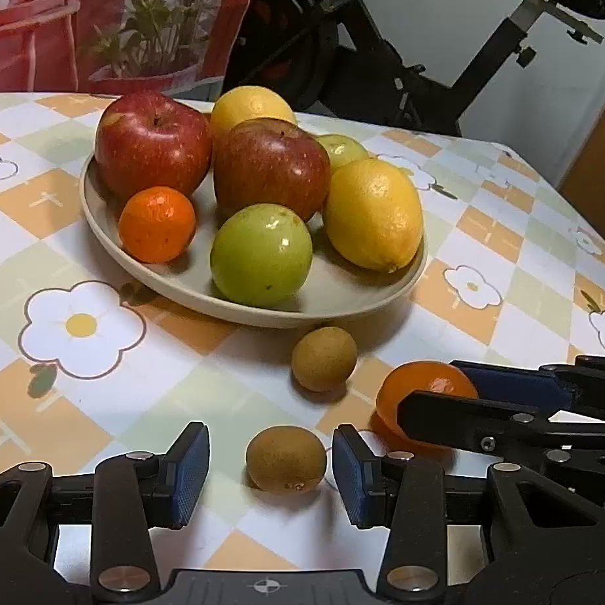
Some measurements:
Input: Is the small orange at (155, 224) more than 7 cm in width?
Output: Nope.
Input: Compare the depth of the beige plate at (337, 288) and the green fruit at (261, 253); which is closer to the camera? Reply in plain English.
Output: In this photo, of the beige plate at (337, 288) and the green fruit at (261, 253), the one closer to the camera is the green fruit.
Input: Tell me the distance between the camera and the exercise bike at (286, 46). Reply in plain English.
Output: The camera sees the exercise bike at (286, 46) at a depth of 115.2 cm.
